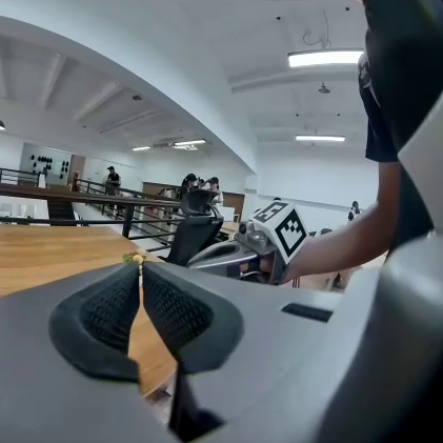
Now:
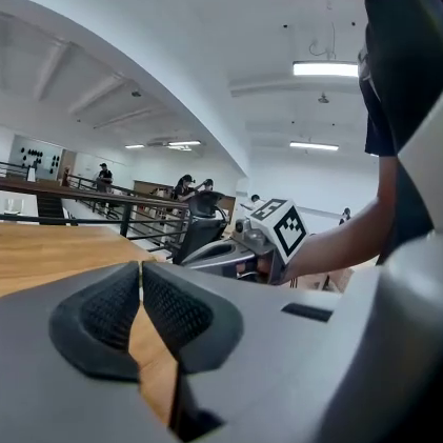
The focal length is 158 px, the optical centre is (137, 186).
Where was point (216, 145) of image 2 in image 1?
[220, 144]
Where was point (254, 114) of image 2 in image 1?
[257, 109]
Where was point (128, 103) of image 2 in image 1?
[131, 107]
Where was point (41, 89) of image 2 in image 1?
[47, 99]
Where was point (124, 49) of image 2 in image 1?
[117, 59]
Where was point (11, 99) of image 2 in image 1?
[18, 109]
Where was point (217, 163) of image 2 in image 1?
[224, 161]
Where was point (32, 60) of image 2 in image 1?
[35, 71]
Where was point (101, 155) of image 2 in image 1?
[109, 158]
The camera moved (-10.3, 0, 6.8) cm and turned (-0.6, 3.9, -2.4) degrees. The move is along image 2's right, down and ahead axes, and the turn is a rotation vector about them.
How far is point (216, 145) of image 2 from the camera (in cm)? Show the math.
Same point in image 1: (220, 144)
Lens distortion: too large to triangulate
Depth ≈ 270.4 cm
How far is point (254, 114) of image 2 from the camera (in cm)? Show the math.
Same point in image 1: (257, 109)
Lens distortion: too large to triangulate
Depth ≈ 311.1 cm
